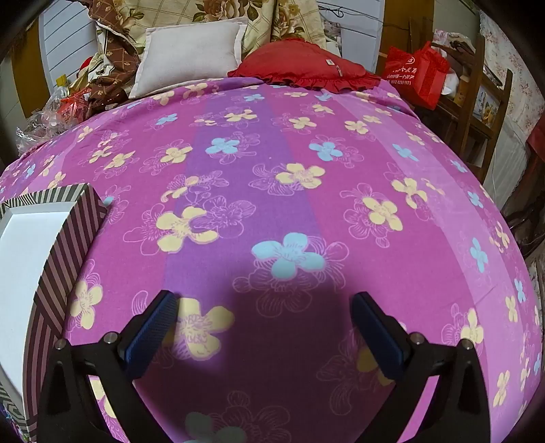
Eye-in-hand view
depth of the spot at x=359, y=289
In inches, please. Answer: 4.6 inches
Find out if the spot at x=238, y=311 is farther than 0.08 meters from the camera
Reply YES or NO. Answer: YES
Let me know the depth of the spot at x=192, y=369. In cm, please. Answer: 9.0 centimeters
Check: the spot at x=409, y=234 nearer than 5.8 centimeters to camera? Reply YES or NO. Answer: NO
